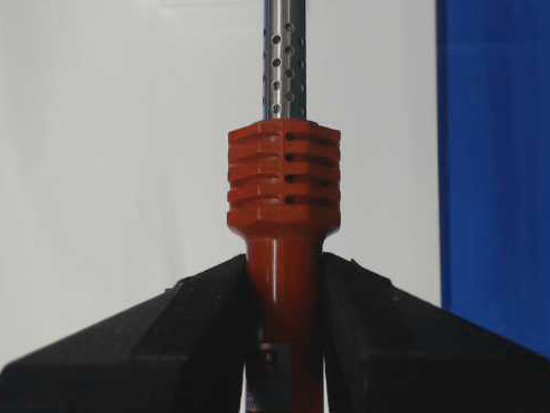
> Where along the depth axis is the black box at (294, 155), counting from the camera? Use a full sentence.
The camera can't see the black box from here.
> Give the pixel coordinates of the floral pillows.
I don't see the floral pillows anywhere in the frame.
> Give the pixel coordinates of the soldering iron.
(283, 184)
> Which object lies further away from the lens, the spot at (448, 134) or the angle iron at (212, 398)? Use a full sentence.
No angle iron in view, so I can't say.
